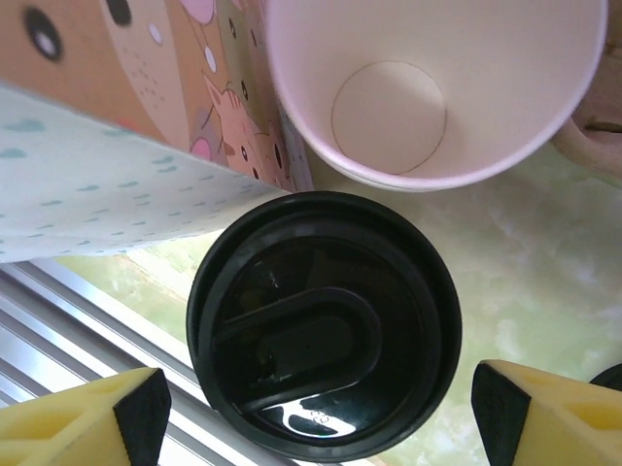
the open cup horizontal side vs hand - right
the coffee fingertip range - 1.8cm
Up/down (gripper camera) from the tool axis to the open cup - up
fingertip plane to the open cup - 15.0cm
